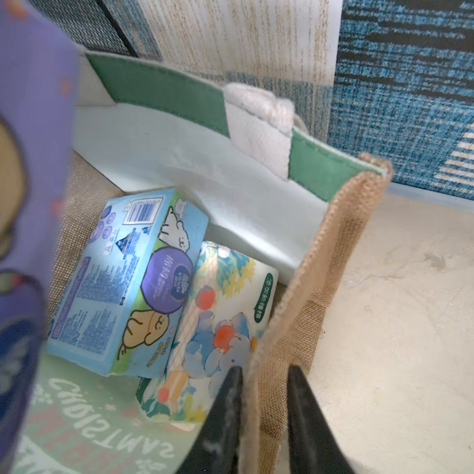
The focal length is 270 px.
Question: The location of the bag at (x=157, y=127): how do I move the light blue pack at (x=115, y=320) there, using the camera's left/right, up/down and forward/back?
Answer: 48 mm right, 121 mm up, 40 mm back.

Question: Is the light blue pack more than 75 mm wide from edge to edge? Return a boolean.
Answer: True

